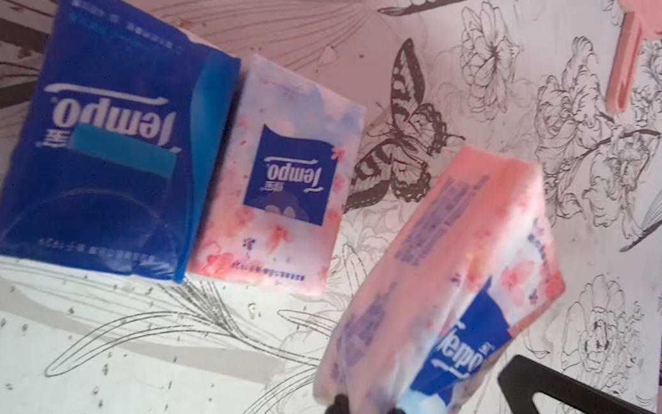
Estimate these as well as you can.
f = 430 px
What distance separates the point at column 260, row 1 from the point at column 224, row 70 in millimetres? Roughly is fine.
47
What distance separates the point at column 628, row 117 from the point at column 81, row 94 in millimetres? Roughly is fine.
377
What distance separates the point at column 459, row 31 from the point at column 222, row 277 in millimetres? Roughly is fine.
172
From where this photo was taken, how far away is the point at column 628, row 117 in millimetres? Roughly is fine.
331
